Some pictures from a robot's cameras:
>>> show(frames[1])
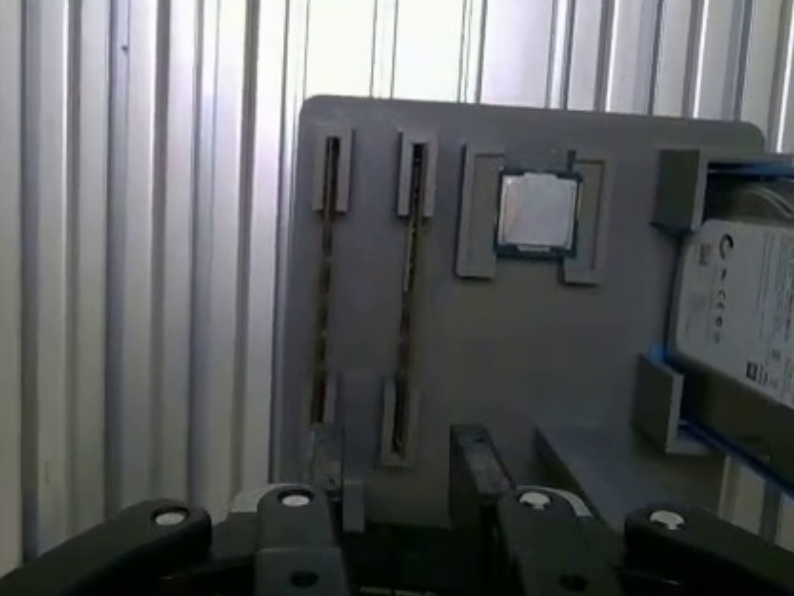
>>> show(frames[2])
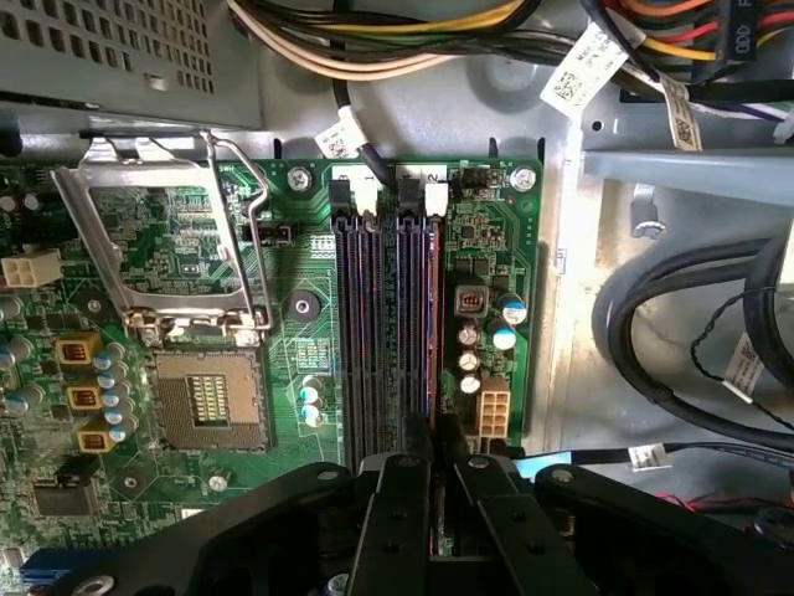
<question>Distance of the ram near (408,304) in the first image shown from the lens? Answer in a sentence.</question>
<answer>I'd say 0.334 metres.</answer>
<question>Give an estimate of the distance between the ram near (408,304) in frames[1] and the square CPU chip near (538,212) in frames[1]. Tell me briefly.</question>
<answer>Best guess: 0.068 metres.</answer>
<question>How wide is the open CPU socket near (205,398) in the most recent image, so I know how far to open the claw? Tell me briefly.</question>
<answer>Just about 0.039 metres.</answer>
